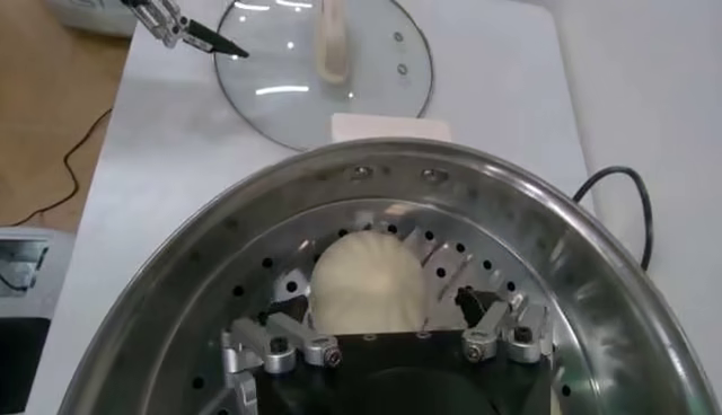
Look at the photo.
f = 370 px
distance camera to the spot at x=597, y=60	51.4 centimeters.
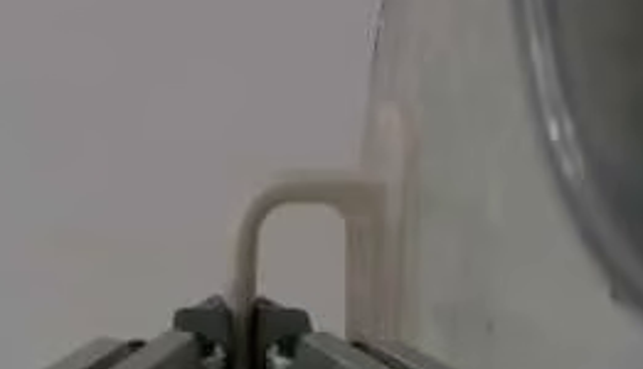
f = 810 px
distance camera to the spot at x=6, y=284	50.3 centimeters.
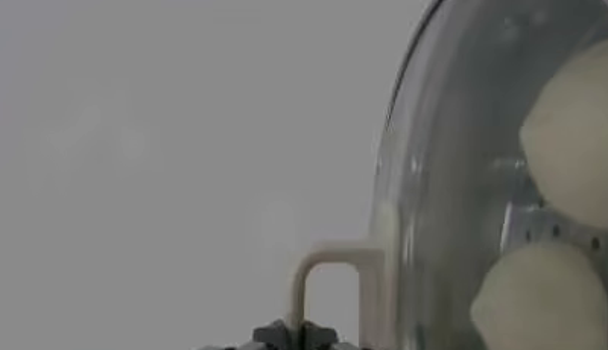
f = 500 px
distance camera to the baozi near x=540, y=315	23.7 centimeters.
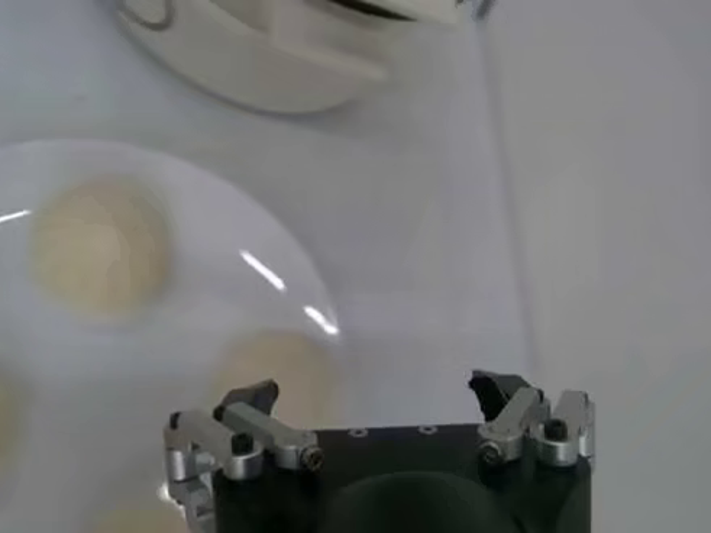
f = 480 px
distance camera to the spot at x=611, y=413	44.7 centimeters.
